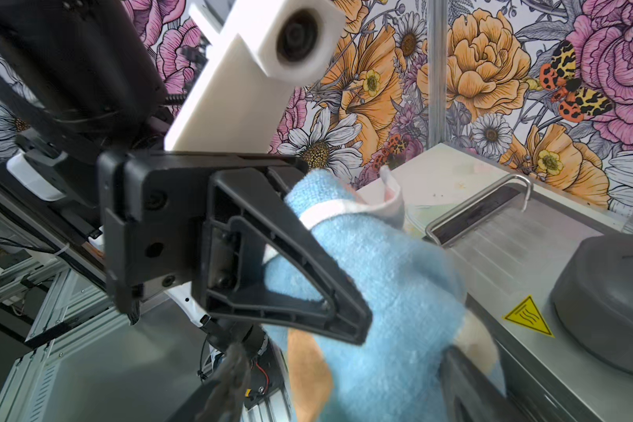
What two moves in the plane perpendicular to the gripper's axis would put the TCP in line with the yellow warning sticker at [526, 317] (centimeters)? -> The gripper should go 13.9 centimeters to the right and 7.4 centimeters down.
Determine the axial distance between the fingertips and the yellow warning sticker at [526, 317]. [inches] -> I'd say 3.4 inches.
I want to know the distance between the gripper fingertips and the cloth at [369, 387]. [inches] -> Something like 0.5 inches.
